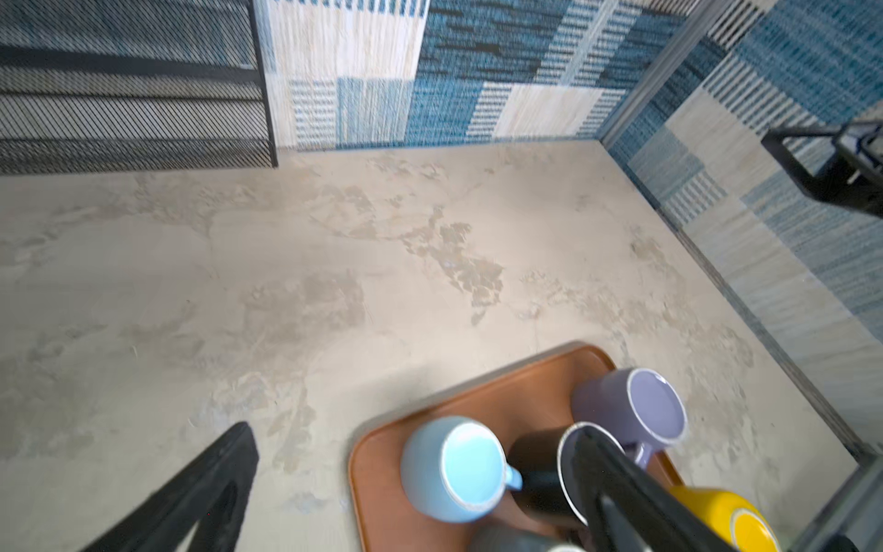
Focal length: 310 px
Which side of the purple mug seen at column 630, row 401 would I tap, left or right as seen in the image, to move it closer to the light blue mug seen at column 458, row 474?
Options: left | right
right
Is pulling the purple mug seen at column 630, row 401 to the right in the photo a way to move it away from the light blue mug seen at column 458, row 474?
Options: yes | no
yes
